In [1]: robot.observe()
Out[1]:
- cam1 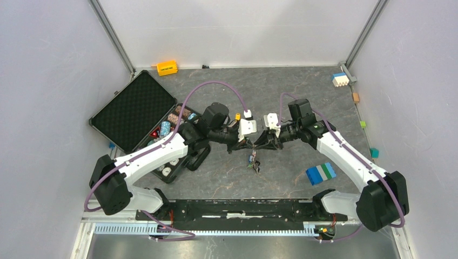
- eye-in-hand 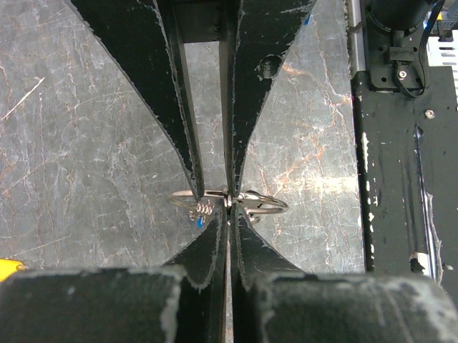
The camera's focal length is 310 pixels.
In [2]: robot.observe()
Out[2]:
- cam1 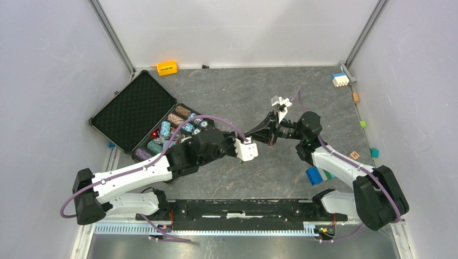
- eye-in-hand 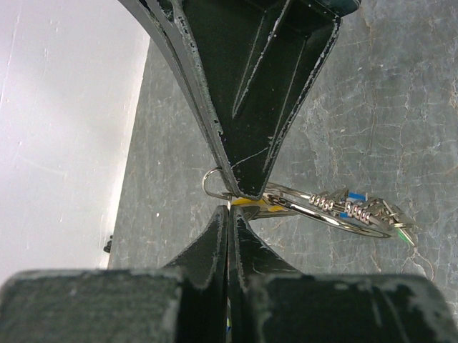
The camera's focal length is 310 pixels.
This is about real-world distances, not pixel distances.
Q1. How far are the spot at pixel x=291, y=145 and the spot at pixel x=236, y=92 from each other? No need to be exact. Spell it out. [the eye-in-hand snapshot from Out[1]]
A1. ten inches

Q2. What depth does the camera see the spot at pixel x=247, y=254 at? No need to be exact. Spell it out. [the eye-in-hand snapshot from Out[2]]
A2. three inches

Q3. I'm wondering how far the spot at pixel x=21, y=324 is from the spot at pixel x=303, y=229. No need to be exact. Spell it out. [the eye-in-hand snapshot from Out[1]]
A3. twelve inches

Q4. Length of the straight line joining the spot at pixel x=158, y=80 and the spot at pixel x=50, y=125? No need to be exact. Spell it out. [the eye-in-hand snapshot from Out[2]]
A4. nine inches

